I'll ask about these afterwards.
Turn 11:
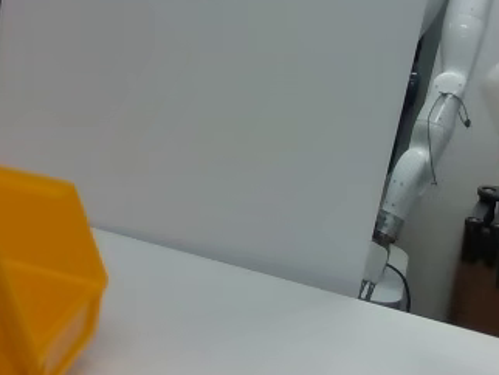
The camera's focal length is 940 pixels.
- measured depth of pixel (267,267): 92 cm.
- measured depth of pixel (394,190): 240 cm.
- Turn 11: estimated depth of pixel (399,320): 86 cm.
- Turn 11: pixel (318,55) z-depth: 87 cm.
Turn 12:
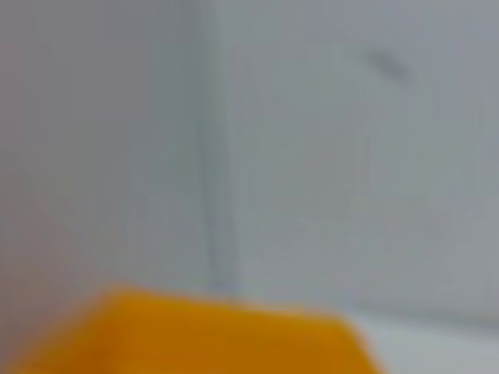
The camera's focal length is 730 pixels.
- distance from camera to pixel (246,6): 67 cm.
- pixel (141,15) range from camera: 62 cm.
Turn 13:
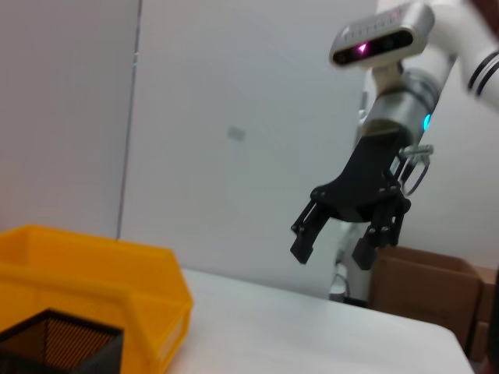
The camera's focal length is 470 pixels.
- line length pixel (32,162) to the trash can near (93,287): 26 cm.
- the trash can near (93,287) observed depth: 43 cm.
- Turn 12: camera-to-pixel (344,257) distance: 72 cm.
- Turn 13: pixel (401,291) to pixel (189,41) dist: 212 cm.
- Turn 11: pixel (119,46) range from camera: 90 cm.
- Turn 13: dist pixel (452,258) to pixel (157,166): 240 cm.
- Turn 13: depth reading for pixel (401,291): 256 cm.
